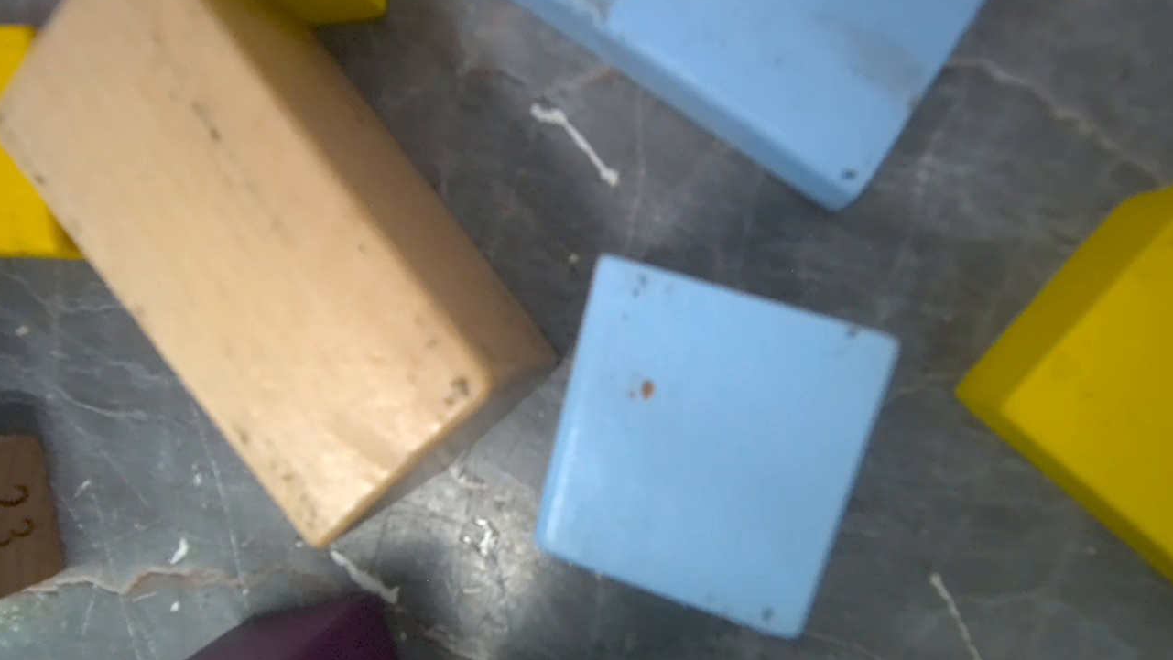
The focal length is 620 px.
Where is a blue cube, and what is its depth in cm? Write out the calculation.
Location: (725, 394)
Edge pixels: (664, 595), (751, 296)
Span in the image = √((751 - 664)² + (595 - 296)²) = 311 px
Physical span ≈ 3.0 cm
Distance from the camera = focal length · physical span / span in the image = 620 · 3.0 / 311 = 6.0 cm
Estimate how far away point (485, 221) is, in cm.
9.1
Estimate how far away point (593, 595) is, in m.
0.098
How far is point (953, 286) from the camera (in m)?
0.082
